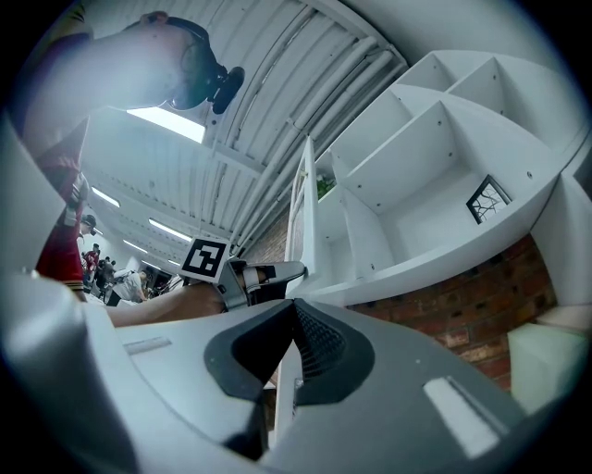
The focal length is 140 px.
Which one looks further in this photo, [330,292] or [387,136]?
[387,136]

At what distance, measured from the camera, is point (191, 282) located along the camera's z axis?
16.2 centimetres

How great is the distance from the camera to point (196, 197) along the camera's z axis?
2.214 meters

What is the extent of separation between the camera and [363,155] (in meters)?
0.612

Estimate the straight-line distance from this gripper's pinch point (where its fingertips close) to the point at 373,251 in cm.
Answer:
31.4

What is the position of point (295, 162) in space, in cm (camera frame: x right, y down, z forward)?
(-1.0, -70.2, 129.3)

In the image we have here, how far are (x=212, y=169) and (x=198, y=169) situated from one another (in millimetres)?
264

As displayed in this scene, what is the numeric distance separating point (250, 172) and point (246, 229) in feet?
3.161

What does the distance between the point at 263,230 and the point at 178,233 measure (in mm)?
2270

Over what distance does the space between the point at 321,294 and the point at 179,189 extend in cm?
293.3

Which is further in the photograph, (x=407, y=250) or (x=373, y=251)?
(x=407, y=250)

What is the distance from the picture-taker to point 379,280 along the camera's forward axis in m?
0.233

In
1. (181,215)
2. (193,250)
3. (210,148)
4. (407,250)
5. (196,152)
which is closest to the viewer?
(193,250)

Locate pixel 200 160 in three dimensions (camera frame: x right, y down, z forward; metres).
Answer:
(-1.384, -1.050, 1.646)

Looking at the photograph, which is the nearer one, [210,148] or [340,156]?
[340,156]

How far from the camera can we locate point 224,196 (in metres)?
2.194

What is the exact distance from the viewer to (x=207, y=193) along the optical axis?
2.116m

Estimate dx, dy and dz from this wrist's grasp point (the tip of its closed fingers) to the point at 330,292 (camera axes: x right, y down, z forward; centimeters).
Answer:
(8.7, 8.4, 20.2)

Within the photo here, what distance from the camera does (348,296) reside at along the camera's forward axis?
14.11 inches

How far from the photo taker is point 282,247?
1402 millimetres

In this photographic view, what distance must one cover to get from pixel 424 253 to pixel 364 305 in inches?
11.83

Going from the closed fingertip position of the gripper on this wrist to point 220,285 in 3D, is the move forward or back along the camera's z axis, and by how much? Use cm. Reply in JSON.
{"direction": "forward", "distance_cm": 5.0}

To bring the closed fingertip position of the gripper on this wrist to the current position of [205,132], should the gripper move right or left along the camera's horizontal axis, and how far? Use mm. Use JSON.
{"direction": "left", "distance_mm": 891}

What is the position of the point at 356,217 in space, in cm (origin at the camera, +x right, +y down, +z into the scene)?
(17.0, -4.7, 37.6)

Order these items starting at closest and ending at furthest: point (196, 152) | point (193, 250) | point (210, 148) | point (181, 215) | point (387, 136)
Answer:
point (193, 250) → point (387, 136) → point (210, 148) → point (196, 152) → point (181, 215)

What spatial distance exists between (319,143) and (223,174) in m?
1.468

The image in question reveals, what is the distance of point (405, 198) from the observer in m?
0.446
